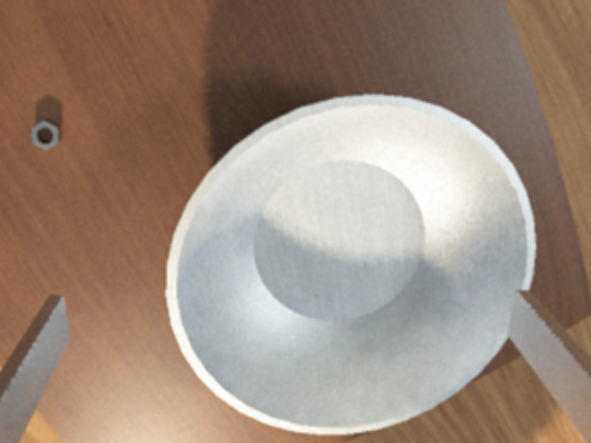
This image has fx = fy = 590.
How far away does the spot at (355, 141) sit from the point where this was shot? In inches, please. 7.9in
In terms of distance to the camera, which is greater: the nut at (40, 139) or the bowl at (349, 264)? The bowl
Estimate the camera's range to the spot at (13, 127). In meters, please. 0.193m
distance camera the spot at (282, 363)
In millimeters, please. 221mm
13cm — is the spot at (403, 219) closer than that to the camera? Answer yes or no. No
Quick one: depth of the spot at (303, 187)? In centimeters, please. 21.1cm
